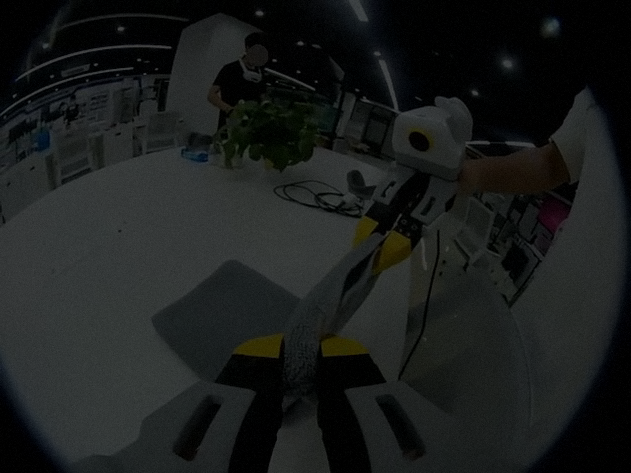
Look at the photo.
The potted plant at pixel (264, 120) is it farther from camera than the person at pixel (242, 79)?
No.
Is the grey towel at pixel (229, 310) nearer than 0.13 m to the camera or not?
No.
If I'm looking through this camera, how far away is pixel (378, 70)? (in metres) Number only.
3.647
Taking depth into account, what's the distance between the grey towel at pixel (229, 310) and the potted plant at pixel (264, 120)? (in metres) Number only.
0.572
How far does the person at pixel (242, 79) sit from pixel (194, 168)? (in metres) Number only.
1.069
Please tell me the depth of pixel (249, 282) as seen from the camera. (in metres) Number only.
0.333
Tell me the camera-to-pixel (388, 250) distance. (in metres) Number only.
0.178
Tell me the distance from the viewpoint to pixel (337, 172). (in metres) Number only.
1.093
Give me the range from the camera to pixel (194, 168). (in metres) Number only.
0.684
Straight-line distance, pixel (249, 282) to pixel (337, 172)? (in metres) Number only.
0.913
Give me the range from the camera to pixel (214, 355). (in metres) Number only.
0.215
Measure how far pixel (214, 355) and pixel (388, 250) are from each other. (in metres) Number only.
0.235
